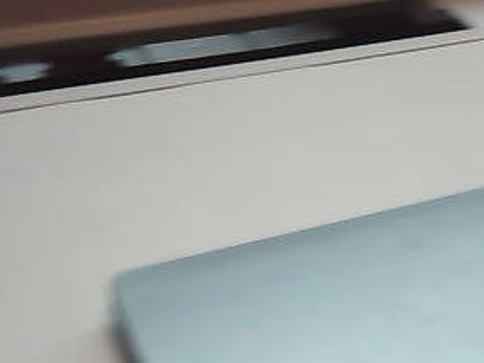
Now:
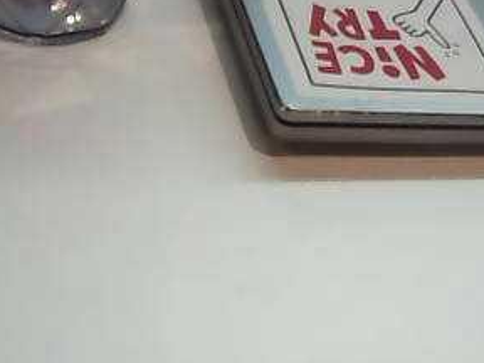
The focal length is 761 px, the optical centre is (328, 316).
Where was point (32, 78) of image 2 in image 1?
out of view
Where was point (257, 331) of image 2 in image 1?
out of view
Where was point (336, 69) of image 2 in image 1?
out of view
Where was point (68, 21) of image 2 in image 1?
out of view
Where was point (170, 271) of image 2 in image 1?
out of view
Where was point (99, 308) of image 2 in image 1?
out of view
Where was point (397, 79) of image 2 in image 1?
out of view
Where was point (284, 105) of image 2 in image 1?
out of view
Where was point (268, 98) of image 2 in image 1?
out of view
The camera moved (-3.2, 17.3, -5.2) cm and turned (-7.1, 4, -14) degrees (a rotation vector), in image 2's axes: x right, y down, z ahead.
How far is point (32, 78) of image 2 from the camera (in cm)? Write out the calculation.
In image 1: out of view, so can't triangulate
Depth by eye ≈ 24.0 cm
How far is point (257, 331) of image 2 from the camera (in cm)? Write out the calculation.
In image 1: out of view, so can't triangulate
Depth by eye ≈ 21.1 cm
